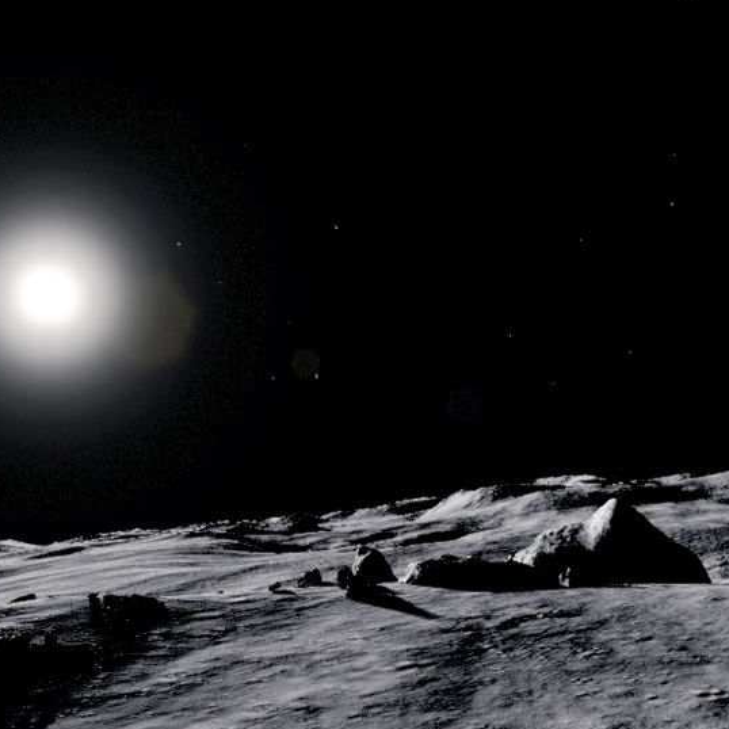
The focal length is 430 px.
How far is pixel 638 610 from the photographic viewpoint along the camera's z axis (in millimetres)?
19672

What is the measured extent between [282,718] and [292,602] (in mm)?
14904

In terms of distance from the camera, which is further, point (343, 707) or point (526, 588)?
point (526, 588)

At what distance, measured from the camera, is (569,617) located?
64.3 feet

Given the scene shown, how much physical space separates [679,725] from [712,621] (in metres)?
10.0

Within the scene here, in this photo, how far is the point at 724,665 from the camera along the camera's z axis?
13.2 m

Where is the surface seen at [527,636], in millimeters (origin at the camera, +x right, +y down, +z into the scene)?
(6905, 11650, 17573)

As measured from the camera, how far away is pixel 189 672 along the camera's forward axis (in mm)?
16796

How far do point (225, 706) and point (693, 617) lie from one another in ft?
63.6

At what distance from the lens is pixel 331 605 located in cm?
2522

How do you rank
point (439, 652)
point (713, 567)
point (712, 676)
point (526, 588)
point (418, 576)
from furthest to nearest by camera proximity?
point (713, 567) → point (418, 576) → point (526, 588) → point (439, 652) → point (712, 676)

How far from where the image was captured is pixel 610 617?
1907 cm

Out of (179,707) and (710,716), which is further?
(179,707)

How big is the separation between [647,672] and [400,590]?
18.1 meters

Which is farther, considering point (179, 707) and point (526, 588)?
point (526, 588)

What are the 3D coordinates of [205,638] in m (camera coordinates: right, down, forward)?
(-7.73, 13.60, 20.67)

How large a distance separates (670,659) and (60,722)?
20.3m

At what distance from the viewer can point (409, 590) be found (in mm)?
28942

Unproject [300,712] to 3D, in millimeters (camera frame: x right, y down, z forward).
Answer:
(-1967, 10853, 12891)

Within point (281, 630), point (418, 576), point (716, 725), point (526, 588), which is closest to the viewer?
point (716, 725)

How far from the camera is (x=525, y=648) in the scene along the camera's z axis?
53.3 ft

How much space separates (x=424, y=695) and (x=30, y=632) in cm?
1972

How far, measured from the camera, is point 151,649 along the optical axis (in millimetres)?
19296
